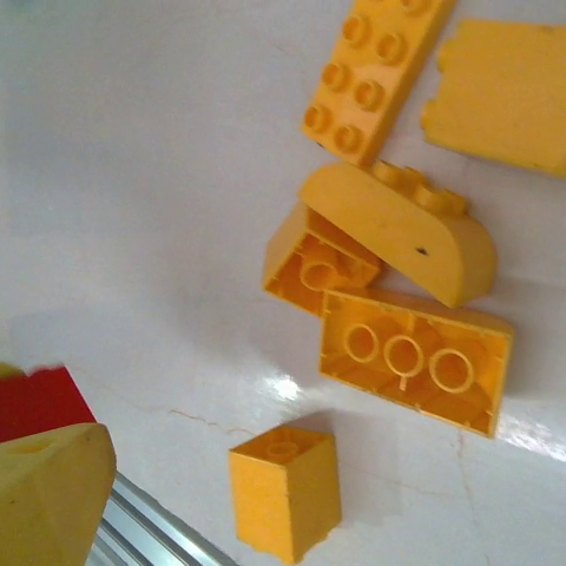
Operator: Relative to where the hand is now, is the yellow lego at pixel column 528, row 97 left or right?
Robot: Easy: right.
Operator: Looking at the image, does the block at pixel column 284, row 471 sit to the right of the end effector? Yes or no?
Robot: no
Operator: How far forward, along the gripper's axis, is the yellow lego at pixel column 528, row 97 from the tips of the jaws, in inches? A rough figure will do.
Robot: Around 2 inches forward.
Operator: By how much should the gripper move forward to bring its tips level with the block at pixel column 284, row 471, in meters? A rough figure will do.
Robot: Something like 0.05 meters.
